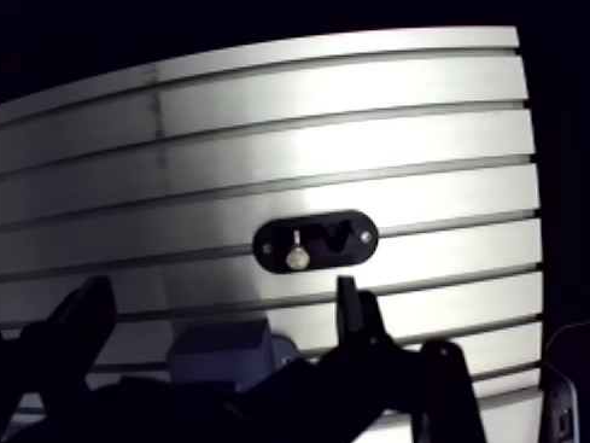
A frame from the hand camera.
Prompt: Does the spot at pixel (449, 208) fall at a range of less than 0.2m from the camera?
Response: nope

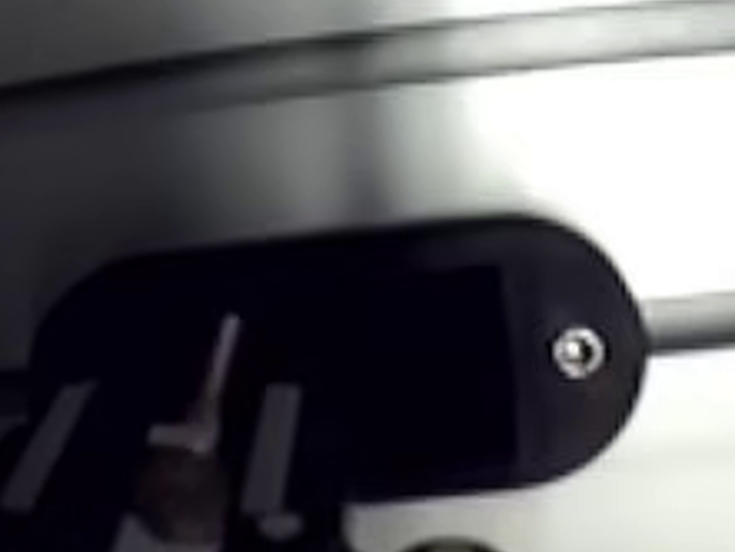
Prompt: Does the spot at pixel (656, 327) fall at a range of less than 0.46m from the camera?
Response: yep

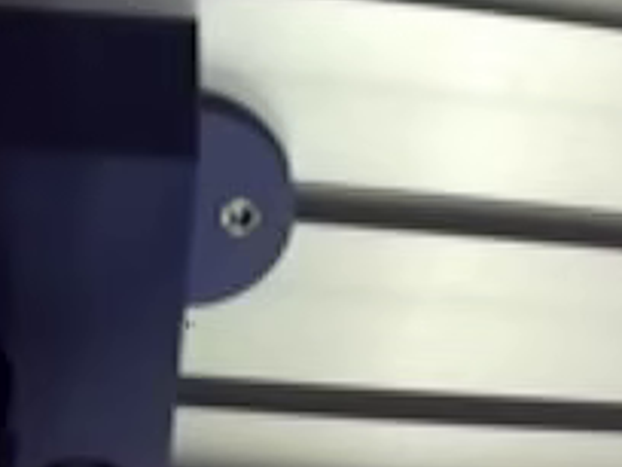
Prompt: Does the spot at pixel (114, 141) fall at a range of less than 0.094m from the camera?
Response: nope

